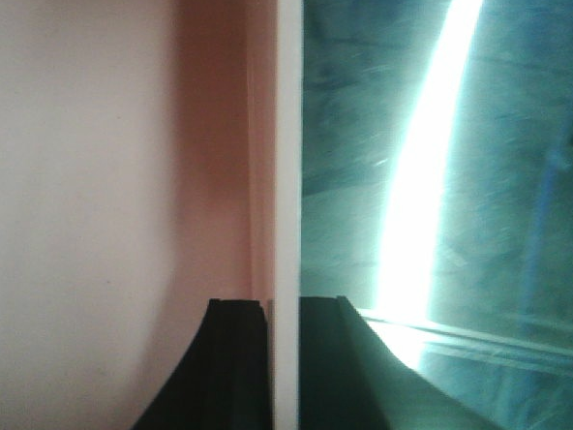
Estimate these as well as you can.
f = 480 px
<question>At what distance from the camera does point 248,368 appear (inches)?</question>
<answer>3.3 inches</answer>
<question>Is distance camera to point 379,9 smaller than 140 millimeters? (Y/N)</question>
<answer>N</answer>
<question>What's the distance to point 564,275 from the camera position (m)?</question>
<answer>0.222 meters</answer>
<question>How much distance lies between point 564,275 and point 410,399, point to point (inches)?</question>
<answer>7.2 inches</answer>
